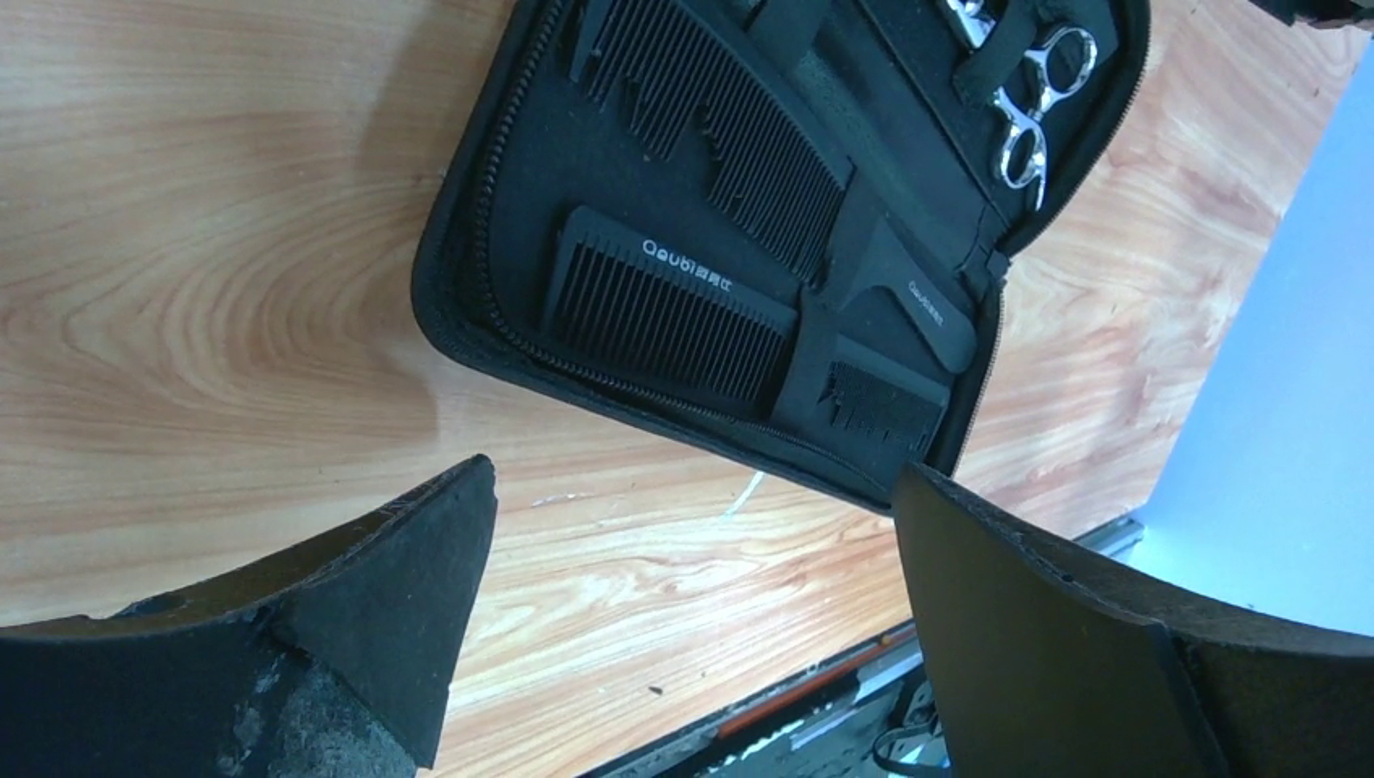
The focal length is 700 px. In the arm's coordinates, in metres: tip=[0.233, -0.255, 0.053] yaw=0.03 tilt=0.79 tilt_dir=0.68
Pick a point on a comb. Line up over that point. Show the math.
Comb: pixel (674, 328)
Where the gripper would land: (630, 434)
Gap right in the image ≈ 0.016 m
Gap up in the image ≈ 0.022 m
Image right, in the arm's axes = (cos(yaw), sin(yaw)) = (cos(0.03), sin(0.03)) = (1.000, 0.030)
Image up, in the arm's axes = (-sin(yaw), cos(yaw)) = (-0.030, 1.000)
Move = gap right * image right + gap up * image up = 0.016 * (1.000, 0.030) + 0.022 * (-0.030, 1.000) = (0.015, 0.022) m
Target = tip + move = (0.233, -0.255) + (0.015, 0.022) = (0.248, -0.233) m
Distance to move = sqrt(0.015^2 + 0.022^2) = 0.027 m
Lined up before the move (within 0.02 m)? 0.027 >= 0.02, so no
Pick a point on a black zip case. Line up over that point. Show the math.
Black zip case: pixel (731, 226)
Where the gripper would land: (630, 434)
Gap right in the image ≈ 0.034 m
Gap up in the image ≈ 0.044 m
Image right, in the arm's axes = (cos(yaw), sin(yaw)) = (cos(0.03), sin(0.03)) = (1.000, 0.030)
Image up, in the arm's axes = (-sin(yaw), cos(yaw)) = (-0.030, 1.000)
Move = gap right * image right + gap up * image up = 0.034 * (1.000, 0.030) + 0.044 * (-0.030, 1.000) = (0.033, 0.045) m
Target = tip + move = (0.233, -0.255) + (0.033, 0.045) = (0.266, -0.210) m
Distance to move = sqrt(0.033^2 + 0.045^2) = 0.056 m
Lined up before the move (within 0.02 m)? 0.056 >= 0.02, so no
